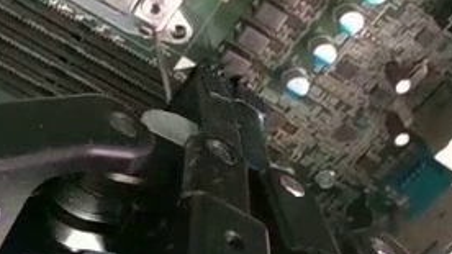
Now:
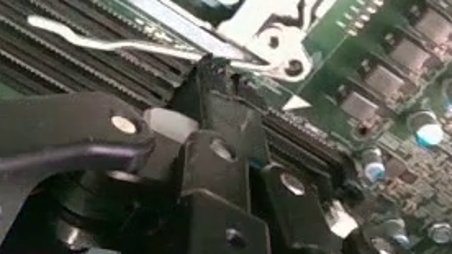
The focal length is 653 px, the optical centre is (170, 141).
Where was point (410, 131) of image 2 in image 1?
[284, 86]
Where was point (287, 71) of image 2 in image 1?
[173, 34]
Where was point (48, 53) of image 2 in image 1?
out of view
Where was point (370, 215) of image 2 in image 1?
hidden
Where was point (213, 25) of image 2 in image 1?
out of view
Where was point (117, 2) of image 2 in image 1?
out of view
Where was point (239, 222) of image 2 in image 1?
on the gripper
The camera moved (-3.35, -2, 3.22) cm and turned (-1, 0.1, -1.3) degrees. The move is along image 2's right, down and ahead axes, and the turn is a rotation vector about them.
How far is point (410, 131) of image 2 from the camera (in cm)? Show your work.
Same point in image 1: (284, 86)
Lens distortion: small
Without the rotation = (284, 86) rotated by (1, -0.1, 1.3) degrees = (284, 77)
Disparity in x = 284 - 410 = -126 px
Pixels from centre = 284 - 170 = 114 px
Depth = (focal length × move right - pixels from centre × move ahead) / disparity = (653 × (-3.35) - 114 × 3.22) / (-126) = (-2187.55 - 367.08) / (-126) = -2554.63 / (-126) = 20.3 cm
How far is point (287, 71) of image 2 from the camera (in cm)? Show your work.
Same point in image 1: (173, 34)
Lens distortion: small
Without the rotation = (173, 34) rotated by (1, -0.1, 1.3) degrees = (174, 22)
Disparity in x = 174 - 287 = -113 px
Pixels from centre = 174 - 170 = 4 px
Depth = (focal length × move right - pixels from centre × move ahead) / disparity = (653 × (-3.35) - 4 × 3.22) / (-113) = (-2187.55 - 12.88) / (-113) = -2200.43 / (-113) = 19.5 cm
